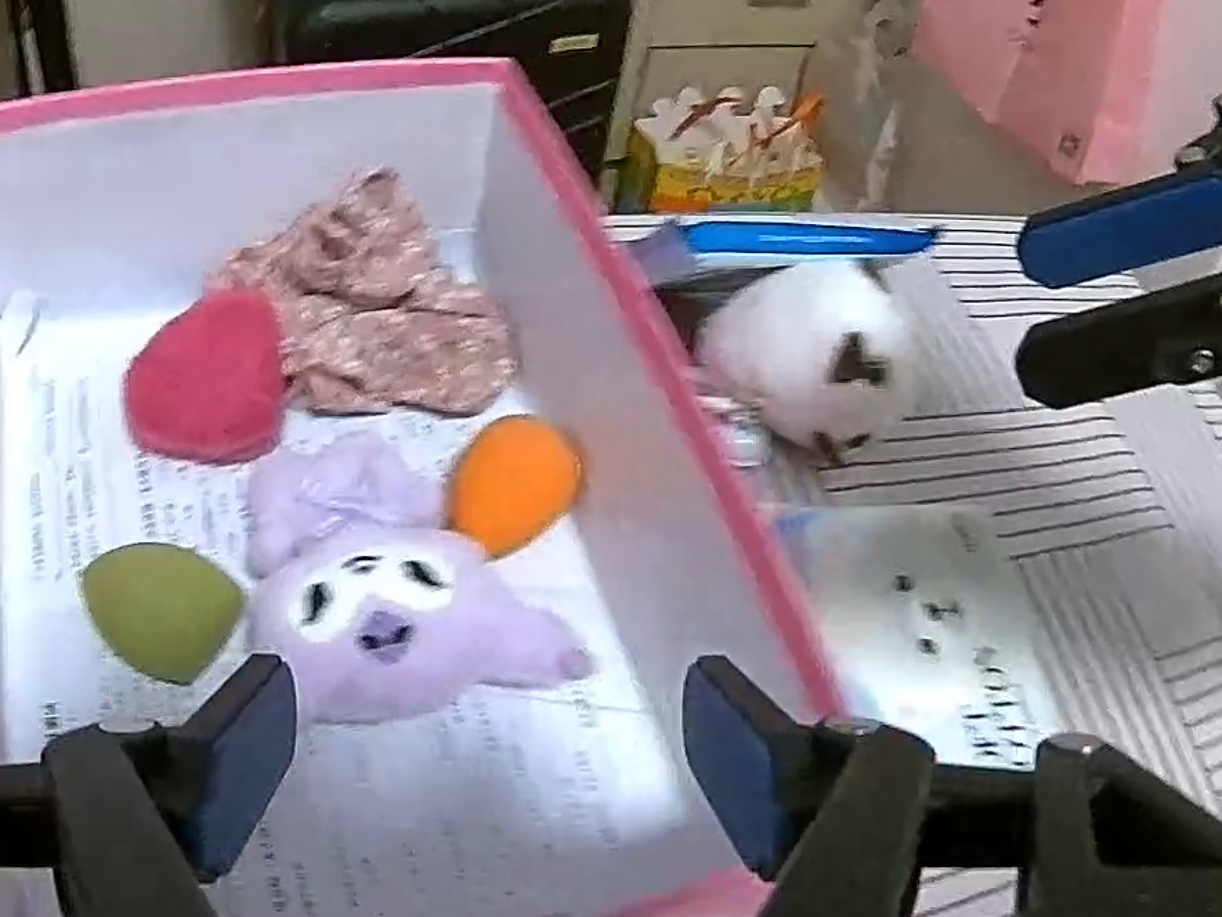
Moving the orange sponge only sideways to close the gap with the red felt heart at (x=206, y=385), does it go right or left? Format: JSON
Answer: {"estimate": "left"}
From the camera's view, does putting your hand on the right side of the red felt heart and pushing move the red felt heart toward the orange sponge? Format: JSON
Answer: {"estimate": "no"}
